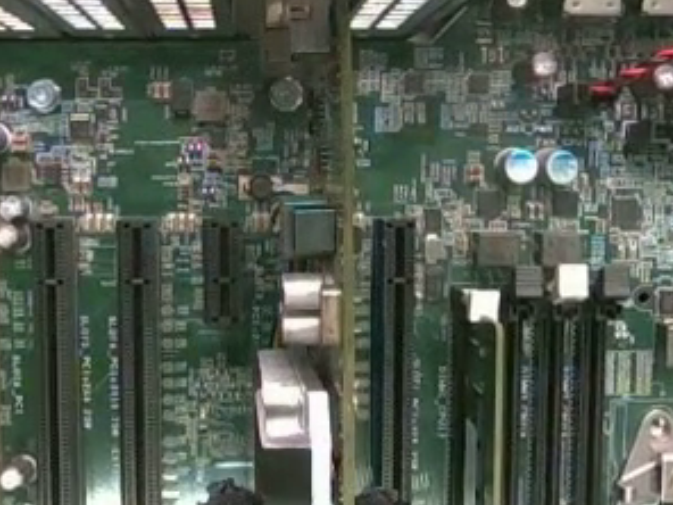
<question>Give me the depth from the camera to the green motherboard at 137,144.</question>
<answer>21.4 cm.</answer>
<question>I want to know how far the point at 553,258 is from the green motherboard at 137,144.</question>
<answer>10.5 cm.</answer>
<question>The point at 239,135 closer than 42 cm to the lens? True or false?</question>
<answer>True.</answer>
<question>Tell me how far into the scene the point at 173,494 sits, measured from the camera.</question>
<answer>22.3 cm.</answer>
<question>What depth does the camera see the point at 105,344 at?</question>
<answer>21.8 cm.</answer>
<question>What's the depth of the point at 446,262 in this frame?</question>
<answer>22.4 cm.</answer>
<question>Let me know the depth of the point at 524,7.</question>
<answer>22.0 cm.</answer>
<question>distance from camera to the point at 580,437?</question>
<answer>22.9 cm.</answer>
